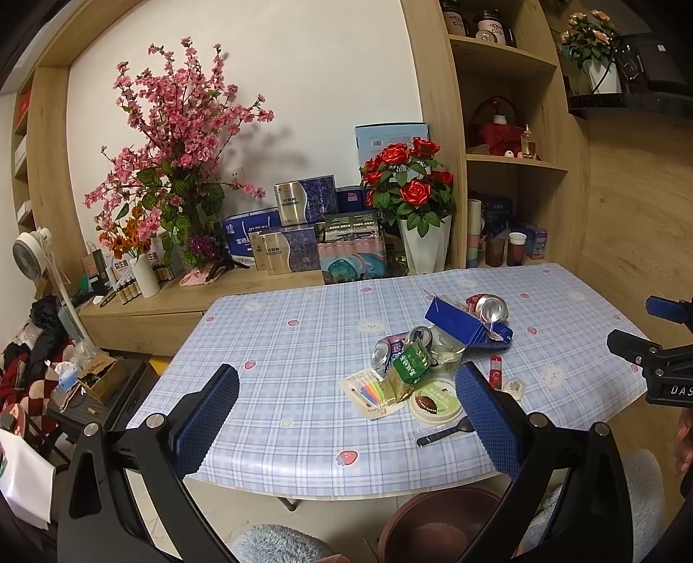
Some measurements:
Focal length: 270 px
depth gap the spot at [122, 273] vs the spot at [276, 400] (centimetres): 68.3
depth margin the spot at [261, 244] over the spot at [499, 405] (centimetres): 89.0
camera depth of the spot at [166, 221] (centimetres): 93.2
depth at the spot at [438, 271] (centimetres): 81.8
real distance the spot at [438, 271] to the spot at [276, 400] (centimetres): 62.6
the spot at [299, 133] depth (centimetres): 93.1
